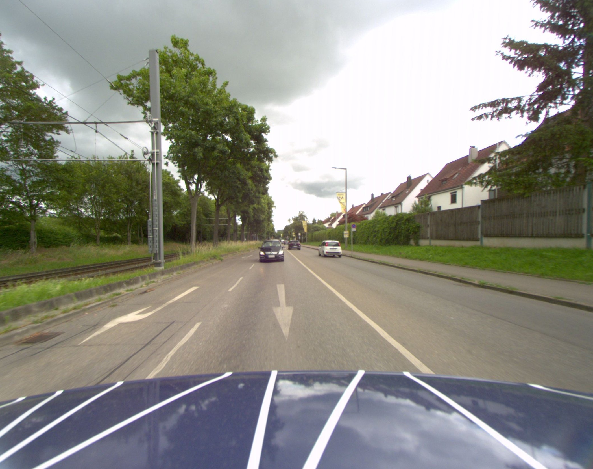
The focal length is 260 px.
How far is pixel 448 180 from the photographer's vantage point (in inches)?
1466

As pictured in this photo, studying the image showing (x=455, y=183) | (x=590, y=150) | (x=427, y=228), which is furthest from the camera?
(x=455, y=183)

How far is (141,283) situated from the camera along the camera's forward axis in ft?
28.5

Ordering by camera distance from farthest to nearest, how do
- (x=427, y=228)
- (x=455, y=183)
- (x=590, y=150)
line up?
1. (x=455, y=183)
2. (x=427, y=228)
3. (x=590, y=150)

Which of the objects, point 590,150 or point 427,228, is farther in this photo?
point 427,228

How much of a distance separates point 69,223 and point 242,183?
23.0 m

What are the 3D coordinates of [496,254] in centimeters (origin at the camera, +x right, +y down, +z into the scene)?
(958, 97, 1337)

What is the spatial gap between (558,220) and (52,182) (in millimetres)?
30091

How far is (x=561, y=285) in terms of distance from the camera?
9015 millimetres

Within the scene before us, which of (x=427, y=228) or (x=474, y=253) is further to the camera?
(x=427, y=228)

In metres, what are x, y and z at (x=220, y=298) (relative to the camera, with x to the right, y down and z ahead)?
(-2.27, 1.88, 7.35)

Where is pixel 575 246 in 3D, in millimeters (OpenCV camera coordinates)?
(10904, 492, 11147)

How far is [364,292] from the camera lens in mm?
8420

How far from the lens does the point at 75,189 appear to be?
2006cm

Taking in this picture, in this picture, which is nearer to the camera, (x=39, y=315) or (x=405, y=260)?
(x=39, y=315)

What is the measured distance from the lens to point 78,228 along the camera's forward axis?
82.6 feet

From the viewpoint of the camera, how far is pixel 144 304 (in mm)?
6880

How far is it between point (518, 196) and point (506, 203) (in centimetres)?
55

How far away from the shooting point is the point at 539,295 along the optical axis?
7.91 m

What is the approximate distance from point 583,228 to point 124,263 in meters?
28.3

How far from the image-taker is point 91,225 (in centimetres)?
2596

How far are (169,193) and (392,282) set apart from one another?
40.2m

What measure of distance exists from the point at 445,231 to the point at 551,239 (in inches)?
275
